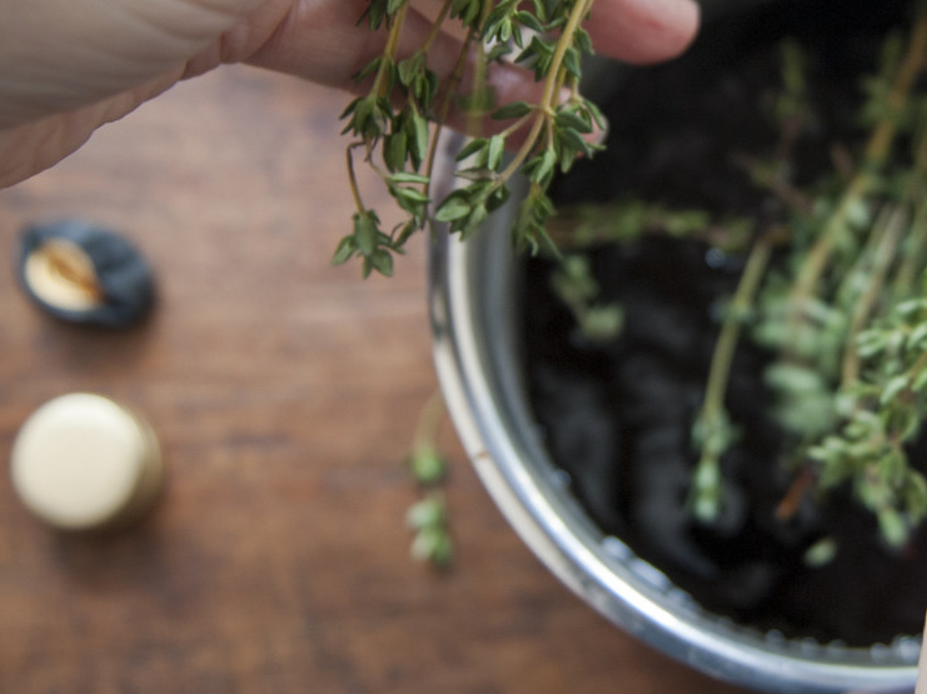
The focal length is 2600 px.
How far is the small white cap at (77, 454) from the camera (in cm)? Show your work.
Opposite edges: (9, 464), (164, 463)
Real size ≈ 3.7 cm
Size in pixels = √((164 − 9)² + (464 − 463)²) = 155 px
Depth = focal length × real size / size in pixels = 2600 × 3.7 / 155 = 62.1 cm
